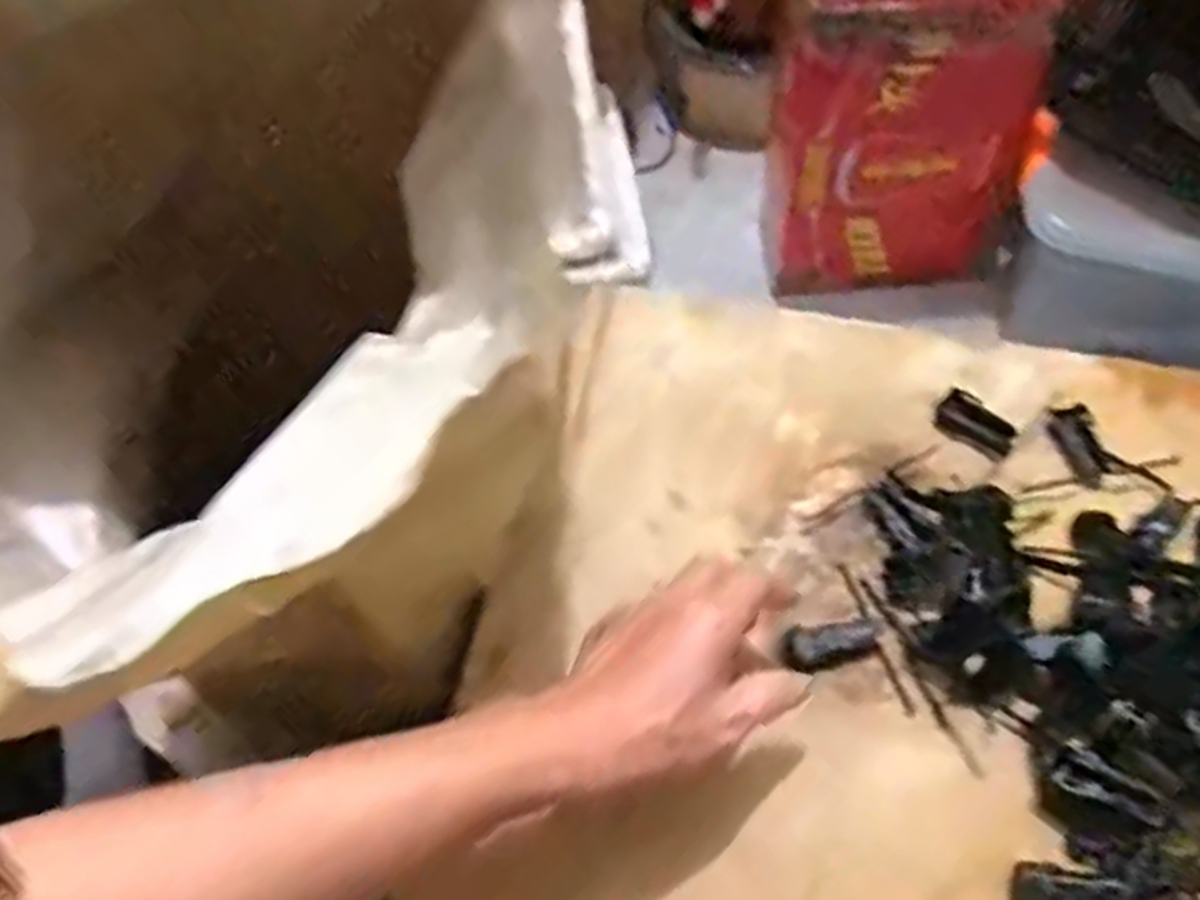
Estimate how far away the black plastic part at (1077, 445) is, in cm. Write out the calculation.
Edges: (1064, 407), (1094, 487)
Physical size ~ 4.9 cm
Size in the image = sqrt((1094 - 1064)**2 + (487 - 407)**2) = 85 px
Focal length ~ 1010 px
Distance = focal length * physical size / size in the image = 1010 * 4.9 / 85 = 58.2 cm
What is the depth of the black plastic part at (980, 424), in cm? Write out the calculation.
Edges: (938, 402), (1010, 451)
Physical size ~ 5.0 cm
Size in the image = sqrt((1010 - 938)**2 + (451 - 402)**2) = 87 px
Distance = focal length * physical size / size in the image = 1010 * 5.0 / 87 = 58.0 cm
